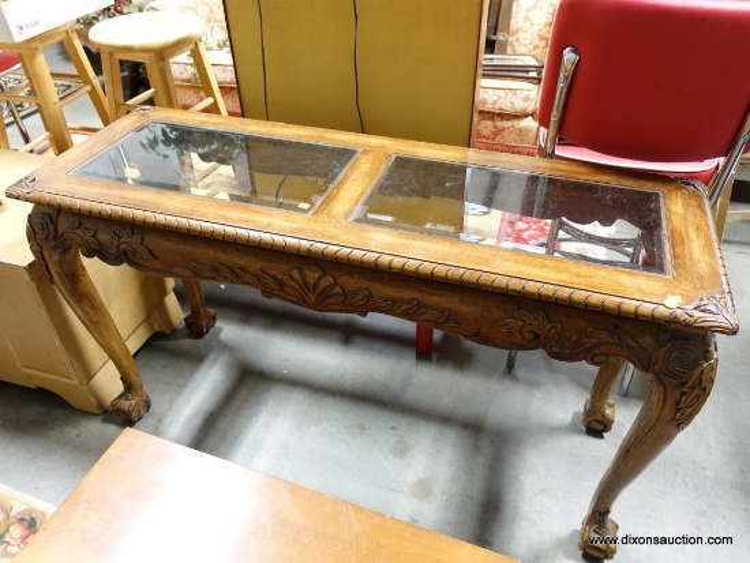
Along its longest axis, the beveled glass insert @ (520,213) measures 50 cm.
The ball and claw foot @ (599,536) measures 9 cm across.
Physically, the wooden table top @ (379,207) is about 123 cm in length.
Between the beveled glass insert @ (520,213) and the wooden table top @ (379,207), the distance is 25 cm.
